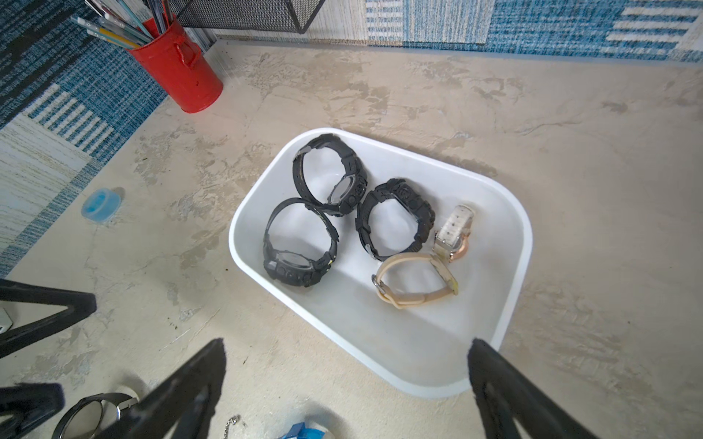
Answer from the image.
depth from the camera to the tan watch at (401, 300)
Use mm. 231 mm
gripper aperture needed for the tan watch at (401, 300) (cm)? 6.5 cm
